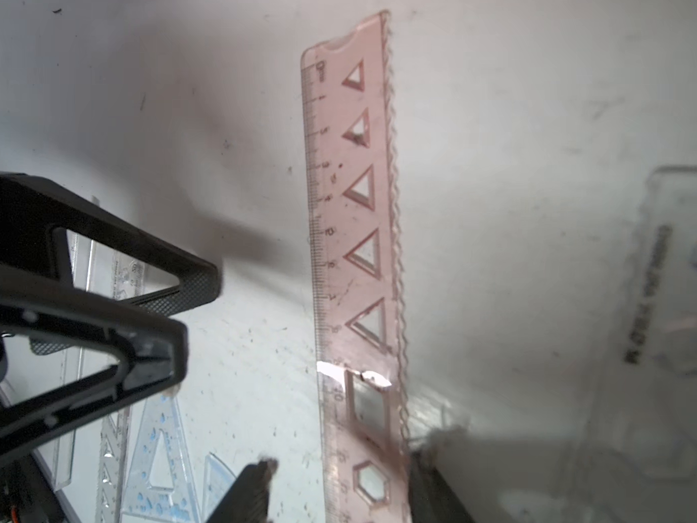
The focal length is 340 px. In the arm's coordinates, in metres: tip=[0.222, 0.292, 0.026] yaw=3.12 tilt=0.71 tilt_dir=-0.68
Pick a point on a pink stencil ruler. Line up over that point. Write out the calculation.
Pink stencil ruler: pixel (358, 322)
Spot straight below the gripper: (367, 453)
Gap right in the image ≈ -0.003 m
Gap up in the image ≈ 0.040 m
Image right, in the arm's axes = (cos(yaw), sin(yaw)) = (cos(3.12), sin(3.12)) = (-1.000, 0.022)
Image up, in the arm's axes = (-sin(yaw), cos(yaw)) = (-0.022, -1.000)
Move = gap right × image right + gap up × image up = -0.003 × (-1.000, 0.022) + 0.040 × (-0.022, -1.000) = (0.002, -0.040) m
Goal = tip + move = (0.222, 0.292) + (0.002, -0.040) = (0.224, 0.252) m
Distance to move = √(0.002² + (-0.040)²) = 0.040 m
Lined up before moving (within 0.02 m)? 0.040 ≥ 0.02, so no
